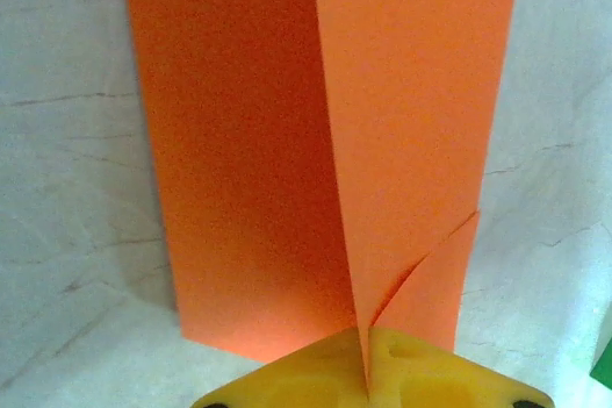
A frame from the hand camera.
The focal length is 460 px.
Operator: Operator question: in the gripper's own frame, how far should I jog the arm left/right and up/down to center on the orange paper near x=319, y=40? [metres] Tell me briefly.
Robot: Move 0.008m left and 0.060m up.
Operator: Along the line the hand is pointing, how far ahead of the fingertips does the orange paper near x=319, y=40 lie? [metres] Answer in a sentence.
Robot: Only counting the approach direction, the orange paper near x=319, y=40 is forward of the fingertip plane by 0.012m.
